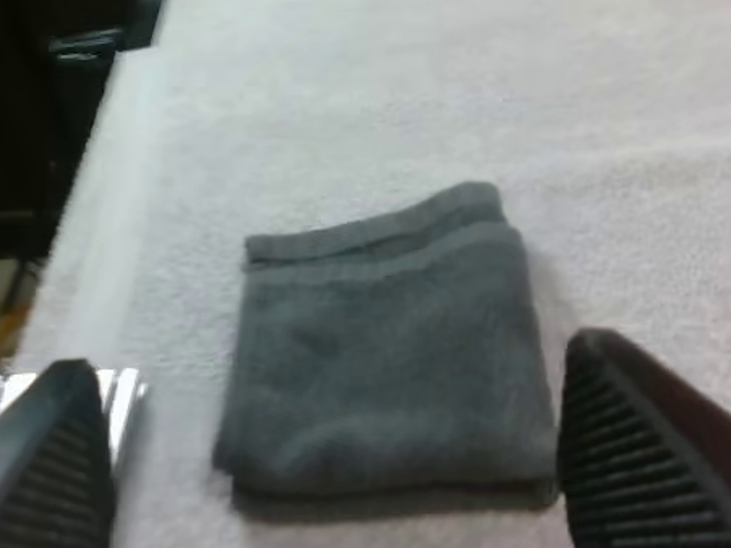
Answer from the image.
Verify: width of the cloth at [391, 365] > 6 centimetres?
Yes.

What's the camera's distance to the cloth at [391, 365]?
The cloth at [391, 365] appears at a camera distance of 44.2 centimetres.

